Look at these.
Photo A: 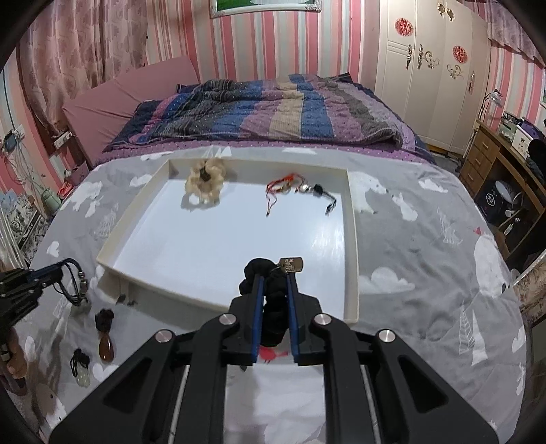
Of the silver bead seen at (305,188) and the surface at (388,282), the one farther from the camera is the silver bead seen at (305,188).
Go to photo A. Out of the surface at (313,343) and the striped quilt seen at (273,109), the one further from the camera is the striped quilt seen at (273,109).
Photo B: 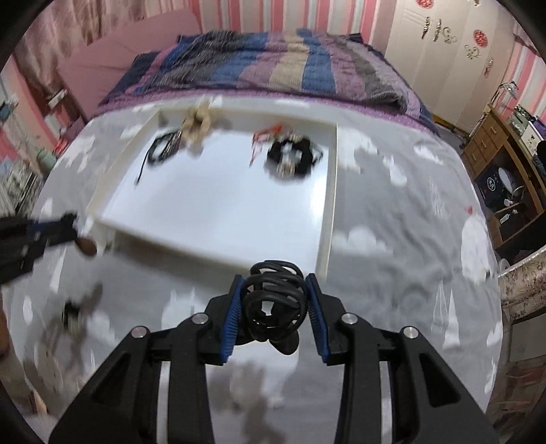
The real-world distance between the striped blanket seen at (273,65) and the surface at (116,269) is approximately 123.2 cm.
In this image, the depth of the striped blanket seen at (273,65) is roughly 94.6 cm.
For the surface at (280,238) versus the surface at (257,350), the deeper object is the surface at (280,238).
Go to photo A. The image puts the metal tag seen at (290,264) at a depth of 11.8 cm.
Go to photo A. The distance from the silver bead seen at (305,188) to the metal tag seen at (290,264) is 22.9 cm.
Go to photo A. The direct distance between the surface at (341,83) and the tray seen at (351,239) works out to 235.1 cm.
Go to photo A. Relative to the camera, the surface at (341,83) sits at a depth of 185.6 cm.
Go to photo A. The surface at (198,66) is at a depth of 213.7 cm.
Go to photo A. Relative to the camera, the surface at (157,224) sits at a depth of 29.4 cm.
